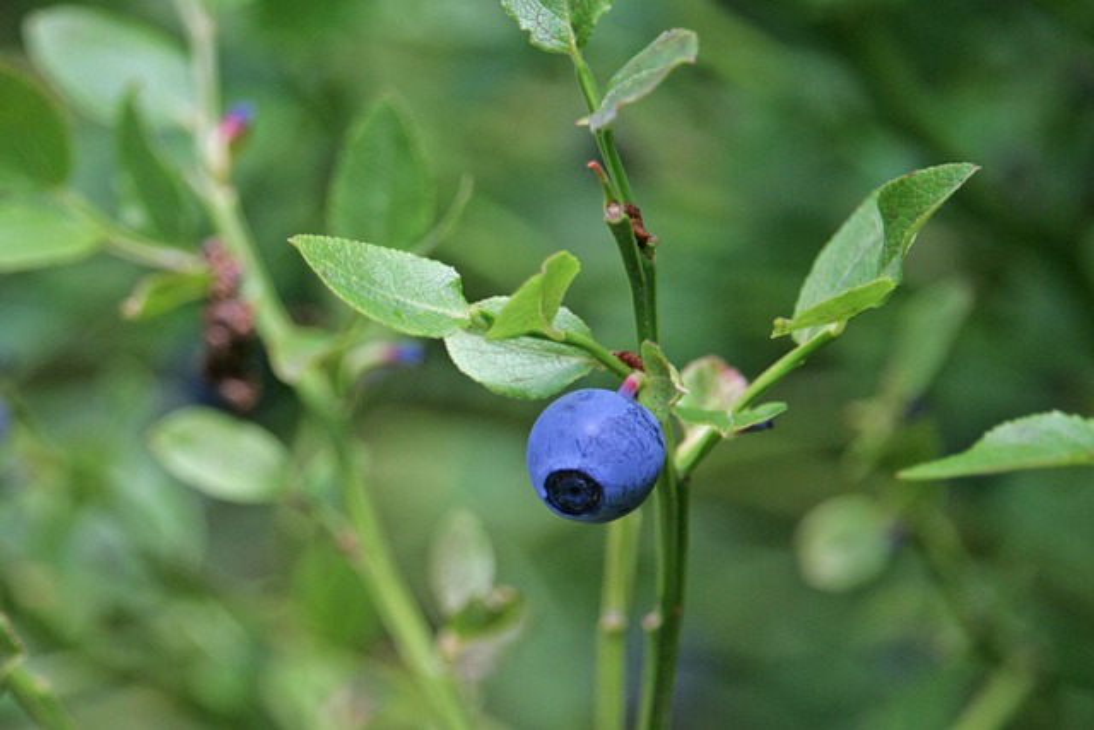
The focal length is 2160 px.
3D distance between the blueberry @ (x=595, y=455) and the green stem @ (x=749, y=397):
1.1 cm.
lens-to-green leaf @ (x=870, y=250) distance:
12.7 cm.
